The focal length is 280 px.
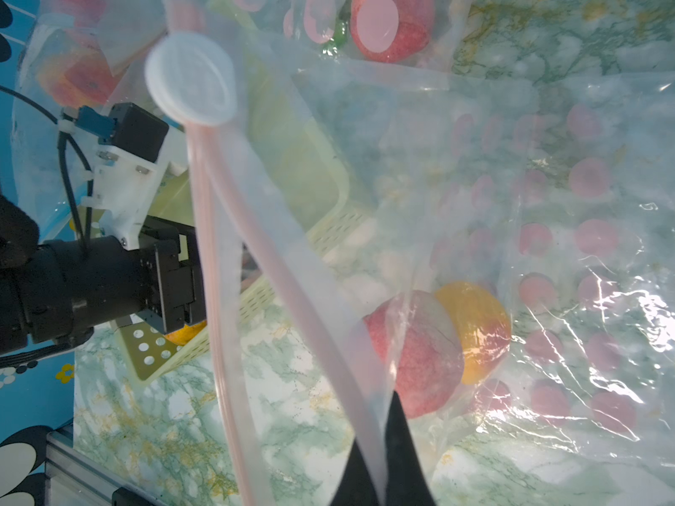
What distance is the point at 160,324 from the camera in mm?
230

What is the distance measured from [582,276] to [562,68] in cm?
15.3

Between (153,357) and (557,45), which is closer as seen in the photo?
(557,45)

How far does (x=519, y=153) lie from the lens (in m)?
0.214

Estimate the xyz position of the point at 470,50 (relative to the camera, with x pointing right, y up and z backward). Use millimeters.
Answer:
(115, 164, -230)

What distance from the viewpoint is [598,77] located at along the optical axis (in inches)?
7.41

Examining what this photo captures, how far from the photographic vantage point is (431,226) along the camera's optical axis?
0.248 metres

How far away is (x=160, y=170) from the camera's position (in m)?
0.225

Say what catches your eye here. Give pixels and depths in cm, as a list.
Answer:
- zip-top bag (565, 219): 20.0 cm

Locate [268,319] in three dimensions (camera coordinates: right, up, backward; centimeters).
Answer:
(-7.6, -7.1, -33.6)

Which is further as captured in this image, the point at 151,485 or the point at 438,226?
the point at 151,485

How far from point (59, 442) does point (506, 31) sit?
82.6cm

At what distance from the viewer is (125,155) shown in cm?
21.4

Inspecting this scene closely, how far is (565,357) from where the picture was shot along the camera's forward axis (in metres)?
0.201

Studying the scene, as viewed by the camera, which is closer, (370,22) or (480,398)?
(370,22)

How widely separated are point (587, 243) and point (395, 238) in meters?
0.150

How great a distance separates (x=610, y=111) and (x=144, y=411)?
0.614 m

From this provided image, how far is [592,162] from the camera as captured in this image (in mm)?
191
